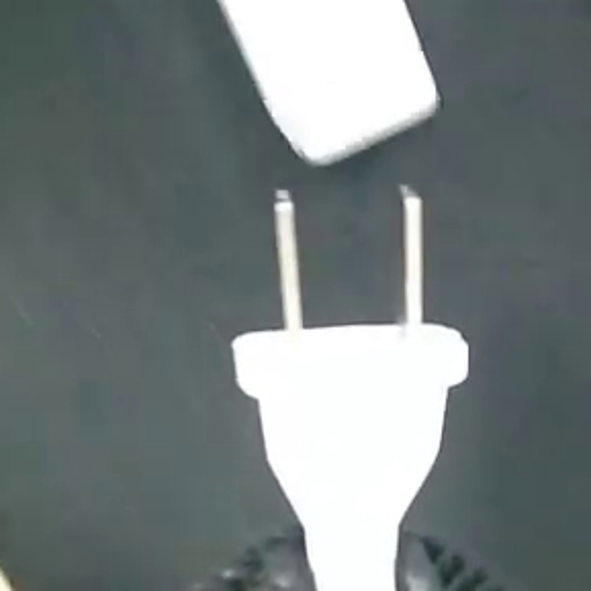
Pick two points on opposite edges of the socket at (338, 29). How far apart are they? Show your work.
Physical size ≈ 3.5 cm
Edges: (248, 65), (406, 2)
Size in the image = √((406 - 248)² + (65 - 2)²) = 170 px
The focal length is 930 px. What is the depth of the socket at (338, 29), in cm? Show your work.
Depth = focal length · physical size / size in the image = 930 · 3.5 / 170 = 19.1 cm
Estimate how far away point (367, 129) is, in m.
0.196
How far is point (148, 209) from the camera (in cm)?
19.6
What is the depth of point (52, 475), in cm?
20.9
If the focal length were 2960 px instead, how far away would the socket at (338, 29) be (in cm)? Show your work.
Depth = focal length · physical size / size in the image = 2960 · 3.5 / 170 = 60.9 cm
